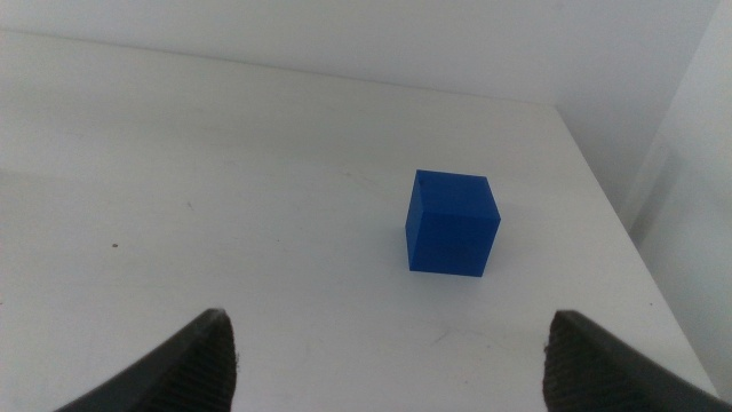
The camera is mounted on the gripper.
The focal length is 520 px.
<question>How wide does the blue cube measure? A rough figure will do.</question>
<answer>~6 centimeters.</answer>
